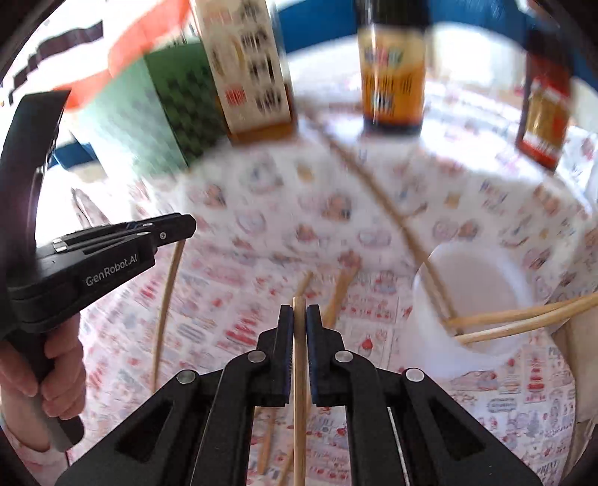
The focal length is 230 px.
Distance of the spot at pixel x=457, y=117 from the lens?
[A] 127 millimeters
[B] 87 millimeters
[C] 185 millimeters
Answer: [C] 185 millimeters
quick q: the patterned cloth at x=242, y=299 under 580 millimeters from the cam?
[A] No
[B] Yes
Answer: [B] Yes
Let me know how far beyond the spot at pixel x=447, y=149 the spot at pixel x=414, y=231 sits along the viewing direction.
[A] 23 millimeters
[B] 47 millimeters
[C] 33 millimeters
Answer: [B] 47 millimeters
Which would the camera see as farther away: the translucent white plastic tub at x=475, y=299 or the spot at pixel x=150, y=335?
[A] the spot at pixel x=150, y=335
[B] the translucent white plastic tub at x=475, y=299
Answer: [A] the spot at pixel x=150, y=335
